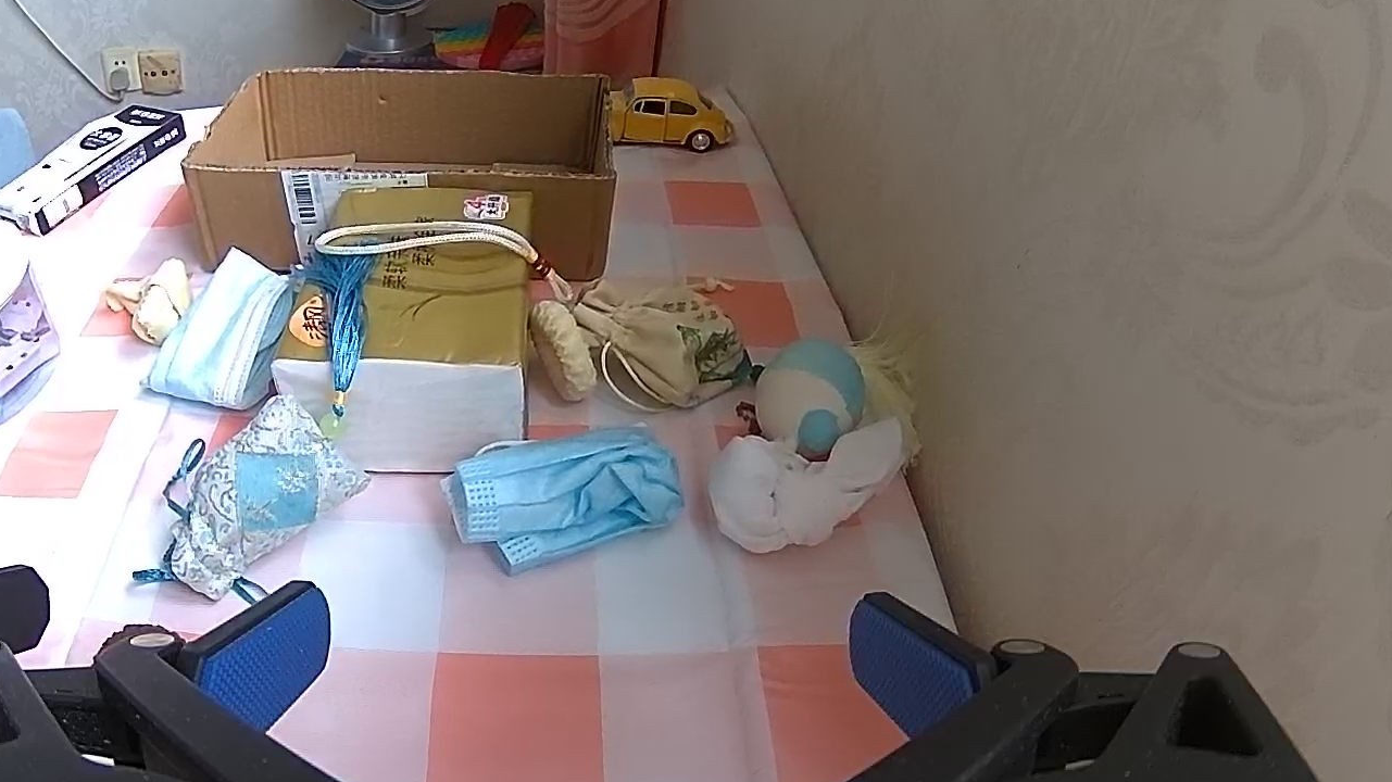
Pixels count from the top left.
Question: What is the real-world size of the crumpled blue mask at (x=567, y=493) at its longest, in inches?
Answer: 3.3

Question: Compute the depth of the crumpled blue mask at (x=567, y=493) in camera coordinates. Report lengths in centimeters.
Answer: 29.3

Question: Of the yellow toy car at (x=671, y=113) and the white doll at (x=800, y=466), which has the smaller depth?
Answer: white doll

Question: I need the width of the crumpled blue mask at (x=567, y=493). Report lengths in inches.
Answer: 1.7

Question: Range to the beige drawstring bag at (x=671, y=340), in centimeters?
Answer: 34.6

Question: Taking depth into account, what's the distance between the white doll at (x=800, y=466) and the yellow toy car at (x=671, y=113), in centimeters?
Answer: 33.4

